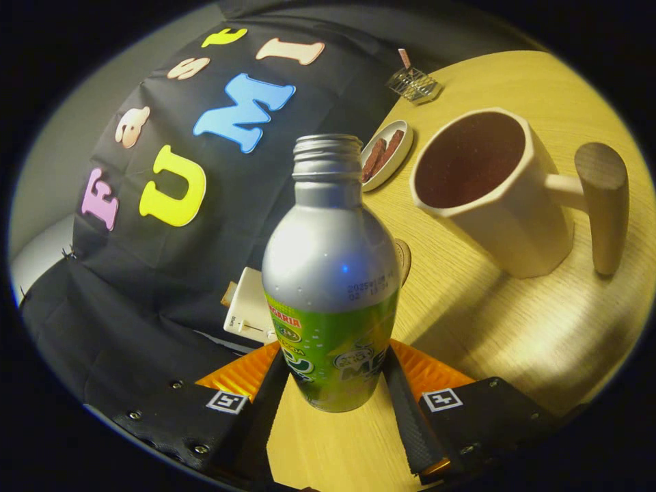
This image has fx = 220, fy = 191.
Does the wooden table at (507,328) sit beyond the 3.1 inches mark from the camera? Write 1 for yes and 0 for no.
1
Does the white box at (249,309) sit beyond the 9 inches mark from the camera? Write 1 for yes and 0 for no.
1
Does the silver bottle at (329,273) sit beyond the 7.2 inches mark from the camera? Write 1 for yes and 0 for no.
0
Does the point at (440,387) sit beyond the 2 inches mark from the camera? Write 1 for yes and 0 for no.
1
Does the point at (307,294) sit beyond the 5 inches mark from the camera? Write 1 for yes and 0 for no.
0
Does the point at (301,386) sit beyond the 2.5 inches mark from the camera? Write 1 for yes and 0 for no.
1
